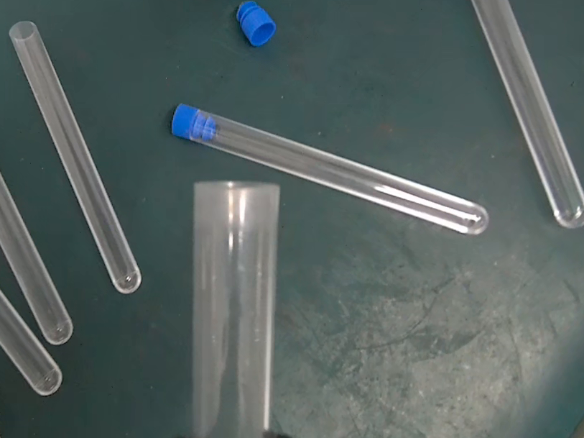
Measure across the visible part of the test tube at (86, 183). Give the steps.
Physical size ≈ 15.6 cm
Endpoints: (18, 22), (132, 291)
Apparent size = √((132 − 18)² + (291 − 22)²) = 292 px
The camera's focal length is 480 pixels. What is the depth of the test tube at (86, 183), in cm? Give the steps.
Distance = focal length × physical size ÷ apparent size = 480 × 15.6 ÷ 292 = 25.6 cm
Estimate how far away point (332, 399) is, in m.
0.222
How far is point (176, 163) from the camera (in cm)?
24.9
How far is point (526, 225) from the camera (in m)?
0.234
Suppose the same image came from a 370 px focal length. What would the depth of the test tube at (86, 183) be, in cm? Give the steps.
Distance = focal length × physical size ÷ apparent size = 370 × 15.6 ÷ 292 = 19.8 cm
